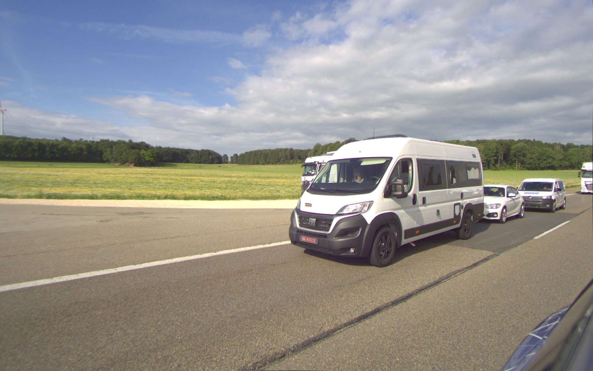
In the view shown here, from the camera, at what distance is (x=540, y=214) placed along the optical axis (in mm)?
14407

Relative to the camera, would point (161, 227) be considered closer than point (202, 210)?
Yes

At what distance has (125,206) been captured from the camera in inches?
686

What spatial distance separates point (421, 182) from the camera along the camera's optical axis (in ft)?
20.8

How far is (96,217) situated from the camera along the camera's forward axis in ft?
40.8

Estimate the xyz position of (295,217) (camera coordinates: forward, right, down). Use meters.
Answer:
(6.17, 0.05, 0.69)

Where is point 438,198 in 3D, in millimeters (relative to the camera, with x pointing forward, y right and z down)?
(6881, 3284, 359)

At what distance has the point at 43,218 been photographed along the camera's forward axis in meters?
12.0

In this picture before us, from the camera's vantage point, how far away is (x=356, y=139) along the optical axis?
766 cm

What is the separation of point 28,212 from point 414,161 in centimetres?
1671

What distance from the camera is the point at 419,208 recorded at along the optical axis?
6.30m

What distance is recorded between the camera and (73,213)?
544 inches

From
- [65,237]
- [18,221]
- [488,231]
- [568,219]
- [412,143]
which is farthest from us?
[568,219]

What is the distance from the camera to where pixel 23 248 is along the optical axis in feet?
22.0

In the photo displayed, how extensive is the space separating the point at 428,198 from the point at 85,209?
16458mm

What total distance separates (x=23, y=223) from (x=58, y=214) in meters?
3.06

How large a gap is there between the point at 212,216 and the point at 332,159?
294 inches

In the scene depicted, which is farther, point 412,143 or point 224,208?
point 224,208

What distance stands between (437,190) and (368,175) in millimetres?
1524

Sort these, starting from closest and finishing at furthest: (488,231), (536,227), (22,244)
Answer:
(22,244)
(488,231)
(536,227)

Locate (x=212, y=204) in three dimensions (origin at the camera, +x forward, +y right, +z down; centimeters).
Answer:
(2009, -526, 141)

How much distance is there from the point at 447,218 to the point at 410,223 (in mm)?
1778

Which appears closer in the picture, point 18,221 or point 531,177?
point 18,221
